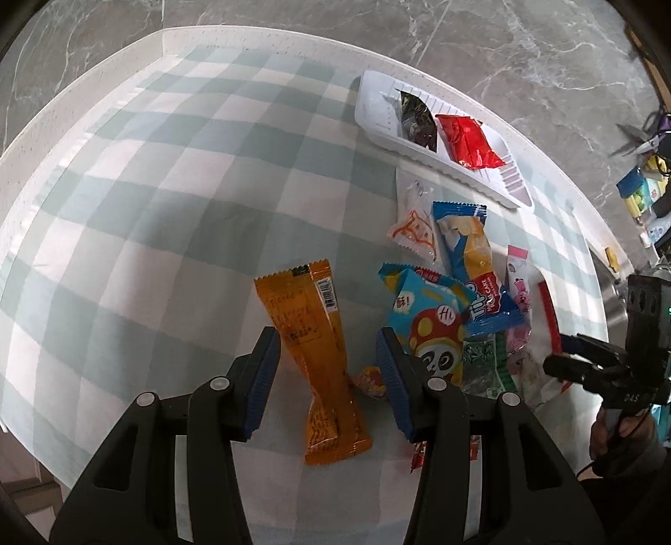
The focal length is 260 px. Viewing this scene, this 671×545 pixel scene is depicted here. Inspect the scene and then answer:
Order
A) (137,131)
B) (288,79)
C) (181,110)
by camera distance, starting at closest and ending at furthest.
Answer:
1. (137,131)
2. (181,110)
3. (288,79)

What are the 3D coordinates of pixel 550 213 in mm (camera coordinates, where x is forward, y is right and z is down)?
(336, 400, -112)

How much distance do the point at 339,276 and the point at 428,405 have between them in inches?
4.77

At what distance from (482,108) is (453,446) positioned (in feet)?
1.707

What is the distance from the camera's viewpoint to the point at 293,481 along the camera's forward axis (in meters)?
0.128

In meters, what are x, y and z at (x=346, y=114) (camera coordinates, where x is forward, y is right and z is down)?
(0.275, 0.021, -0.197)

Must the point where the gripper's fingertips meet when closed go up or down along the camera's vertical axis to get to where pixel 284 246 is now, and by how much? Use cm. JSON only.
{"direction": "up", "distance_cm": 5.5}

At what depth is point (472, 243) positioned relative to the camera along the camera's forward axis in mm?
216

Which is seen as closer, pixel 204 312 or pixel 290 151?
pixel 204 312

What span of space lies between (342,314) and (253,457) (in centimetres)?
11.3

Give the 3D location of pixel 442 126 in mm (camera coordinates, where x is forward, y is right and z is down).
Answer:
(334, 178, -234)

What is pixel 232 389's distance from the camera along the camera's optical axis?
2.78 inches

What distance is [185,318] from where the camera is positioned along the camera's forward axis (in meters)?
0.142

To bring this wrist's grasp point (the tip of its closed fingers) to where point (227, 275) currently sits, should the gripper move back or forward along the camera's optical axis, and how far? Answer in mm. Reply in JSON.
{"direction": "forward", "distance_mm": 31}

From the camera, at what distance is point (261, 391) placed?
0.080 meters

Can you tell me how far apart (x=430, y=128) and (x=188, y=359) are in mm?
362

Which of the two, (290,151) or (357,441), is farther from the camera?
(290,151)

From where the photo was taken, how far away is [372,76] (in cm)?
32.0

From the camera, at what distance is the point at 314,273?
0.534 ft

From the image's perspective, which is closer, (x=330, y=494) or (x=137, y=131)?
(x=330, y=494)

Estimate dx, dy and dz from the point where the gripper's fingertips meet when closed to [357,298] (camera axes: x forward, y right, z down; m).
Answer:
(0.047, 0.019, -0.018)

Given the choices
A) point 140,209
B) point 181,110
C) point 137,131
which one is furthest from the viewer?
point 181,110

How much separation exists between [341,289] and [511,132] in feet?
1.625

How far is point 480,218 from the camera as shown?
23.0 centimetres

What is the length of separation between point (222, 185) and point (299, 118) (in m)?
0.130

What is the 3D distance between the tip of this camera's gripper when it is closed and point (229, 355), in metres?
0.063

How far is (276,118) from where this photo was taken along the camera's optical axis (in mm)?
239
